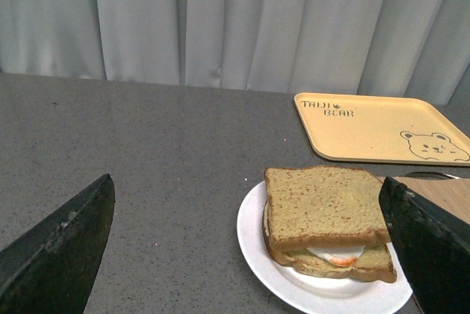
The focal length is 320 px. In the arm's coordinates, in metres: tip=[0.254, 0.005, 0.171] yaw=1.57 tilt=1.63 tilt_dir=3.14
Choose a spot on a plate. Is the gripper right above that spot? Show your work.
Plate: pixel (312, 294)
Where the gripper would land: below the picture
Error right in the picture ≈ 0.095 m
Error up in the picture ≈ 0.123 m
Picture right, in the arm's axes = (cos(yaw), sin(yaw)) = (cos(1.57), sin(1.57)) = (0.001, 1.000)
Picture up, in the arm's axes = (-sin(yaw), cos(yaw)) = (-1.000, 0.001)
Move = error right × picture right + error up × picture up = 0.095 × (0.001, 1.000) + 0.123 × (-1.000, 0.001) = (-0.123, 0.095) m
New position = tip + move = (0.254, 0.005) + (-0.123, 0.095) = (0.131, 0.100) m
Distance to move = √((-0.123)² + 0.095²) = 0.155 m
Lined up (within 0.02 m)? 0.155 ≥ 0.02, so no
